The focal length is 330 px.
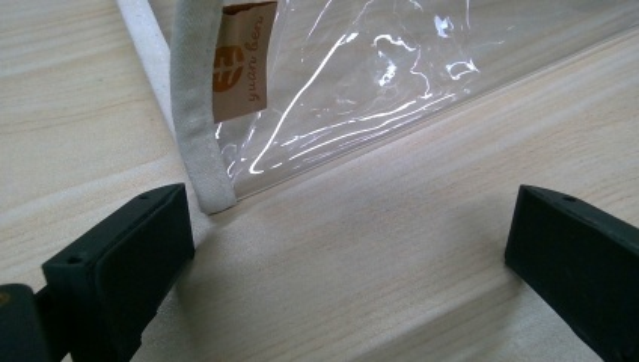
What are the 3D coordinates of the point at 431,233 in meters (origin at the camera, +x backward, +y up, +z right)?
(-0.105, -0.017, 0.036)

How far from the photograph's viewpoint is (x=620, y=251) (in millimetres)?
59

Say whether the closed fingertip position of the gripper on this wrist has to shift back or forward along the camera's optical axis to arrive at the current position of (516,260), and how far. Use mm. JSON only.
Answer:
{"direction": "back", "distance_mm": 27}

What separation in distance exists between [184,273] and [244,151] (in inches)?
1.77

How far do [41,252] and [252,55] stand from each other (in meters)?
0.091

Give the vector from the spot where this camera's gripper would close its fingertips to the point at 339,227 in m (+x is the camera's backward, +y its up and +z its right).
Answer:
(0.008, -0.007, -0.003)

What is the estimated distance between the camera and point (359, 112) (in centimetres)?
12.4

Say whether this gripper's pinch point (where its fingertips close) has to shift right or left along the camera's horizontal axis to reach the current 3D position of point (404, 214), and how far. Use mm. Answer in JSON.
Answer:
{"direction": "right", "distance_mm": 18}

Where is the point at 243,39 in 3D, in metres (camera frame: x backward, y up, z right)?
(-0.082, 0.035, -0.019)

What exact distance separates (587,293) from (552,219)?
0.052ft

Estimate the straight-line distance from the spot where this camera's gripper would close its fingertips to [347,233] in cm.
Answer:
1.3

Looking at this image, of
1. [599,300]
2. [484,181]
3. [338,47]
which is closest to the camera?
[599,300]

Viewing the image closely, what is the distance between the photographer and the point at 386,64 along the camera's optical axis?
13.4cm

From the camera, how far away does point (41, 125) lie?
0.122m

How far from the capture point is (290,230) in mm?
106

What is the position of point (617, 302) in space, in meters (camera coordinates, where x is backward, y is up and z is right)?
(-0.061, -0.023, 0.056)

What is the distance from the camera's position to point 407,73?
0.433ft

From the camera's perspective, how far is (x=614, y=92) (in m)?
0.127

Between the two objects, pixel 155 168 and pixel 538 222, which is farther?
pixel 155 168

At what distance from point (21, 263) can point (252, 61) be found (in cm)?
9.5

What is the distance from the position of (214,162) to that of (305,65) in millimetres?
62

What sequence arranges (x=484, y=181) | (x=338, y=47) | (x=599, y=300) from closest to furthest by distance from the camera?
(x=599, y=300), (x=484, y=181), (x=338, y=47)

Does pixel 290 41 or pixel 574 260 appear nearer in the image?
pixel 574 260

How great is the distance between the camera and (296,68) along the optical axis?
13.3 centimetres

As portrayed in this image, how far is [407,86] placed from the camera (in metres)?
0.129

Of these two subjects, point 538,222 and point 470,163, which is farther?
point 470,163
